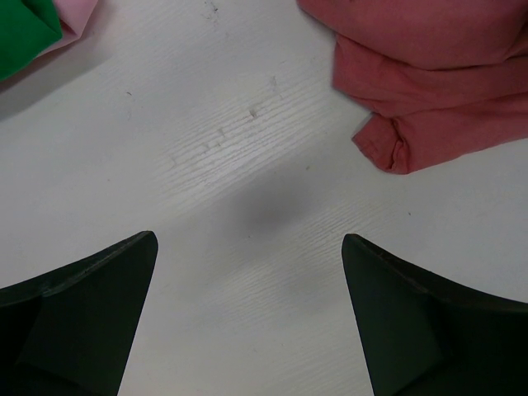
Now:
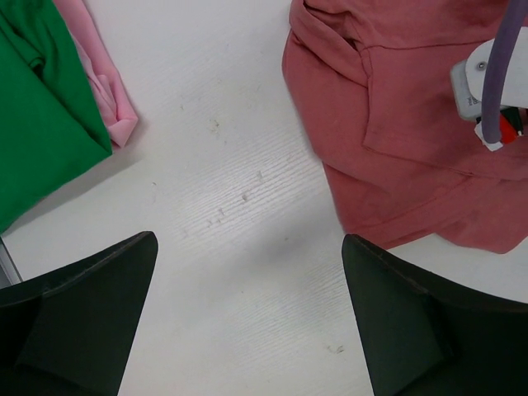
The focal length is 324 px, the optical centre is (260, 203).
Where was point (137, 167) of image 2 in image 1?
[103, 70]
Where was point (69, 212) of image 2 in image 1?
[11, 133]
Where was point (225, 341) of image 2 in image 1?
[228, 298]
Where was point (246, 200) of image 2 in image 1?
[255, 117]
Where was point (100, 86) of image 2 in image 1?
out of view
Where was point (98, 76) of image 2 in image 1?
out of view
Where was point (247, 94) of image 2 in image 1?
out of view
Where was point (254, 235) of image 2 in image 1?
[265, 163]
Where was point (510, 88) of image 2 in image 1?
out of view
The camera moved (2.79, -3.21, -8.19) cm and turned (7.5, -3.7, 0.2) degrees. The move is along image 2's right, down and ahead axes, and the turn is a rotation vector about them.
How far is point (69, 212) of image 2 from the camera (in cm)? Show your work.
Same point in image 1: (11, 133)
Lens distortion: small
Corrected for the turn = (11, 133) rotated by (-7.5, 3.7, -0.2) degrees = (47, 179)
Parallax in y = 179 - 212 = -33 px
Pixels from centre = 179 - 203 = -24 px
Depth = (focal length * move down - pixels from centre * move ahead) / parallax = (324 * (-3.21) - (-24) * (-8.19)) / (-33) = (-1040.04 - 196.56) / (-33) = -1236.6 / (-33) = 37.5 cm
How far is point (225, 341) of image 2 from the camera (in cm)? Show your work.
Same point in image 1: (228, 298)
Lens distortion: small
Corrected for the turn = (228, 298) rotated by (-7.5, 3.7, -0.2) degrees = (248, 346)
Parallax in x = 248 - 225 = 23 px
Pixels from centre = 248 - 260 = -12 px
Depth = (focal length * move right - pixels from centre * move ahead) / parallax = (324 * 2.79 - (-12) * (-8.19)) / 23 = (903.96 - 98.28) / 23 = 805.68 / 23 = 35.0 cm
